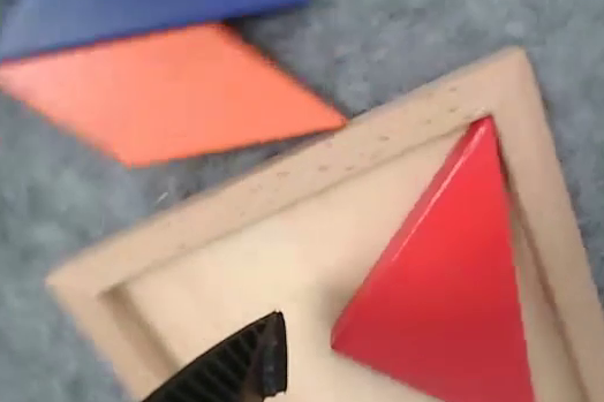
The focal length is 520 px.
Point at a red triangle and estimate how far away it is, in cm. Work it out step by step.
Pixel: (448, 294)
Opposite edges: (350, 301), (517, 278)
Apparent size = sqrt((517 - 350)^2 + (301 - 278)^2) = 169 px
True size ≈ 4.3 cm
Distance from the camera = focal length * true size / apparent size = 520 * 4.3 / 169 = 13.2 cm
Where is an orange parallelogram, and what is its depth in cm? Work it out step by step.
Pixel: (166, 92)
Opposite edges: (154, 34), (178, 157)
Apparent size = sqrt((178 - 154)^2 + (157 - 34)^2) = 125 px
True size ≈ 2.6 cm
Distance from the camera = focal length * true size / apparent size = 520 * 2.6 / 125 = 10.8 cm
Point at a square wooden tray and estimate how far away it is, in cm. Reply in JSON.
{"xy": [293, 179], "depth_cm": 12.0}
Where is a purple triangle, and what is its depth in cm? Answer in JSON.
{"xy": [143, 0], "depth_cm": 10.6}
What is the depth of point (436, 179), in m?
0.125
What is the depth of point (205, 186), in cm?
13.1
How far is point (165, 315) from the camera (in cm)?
14.5
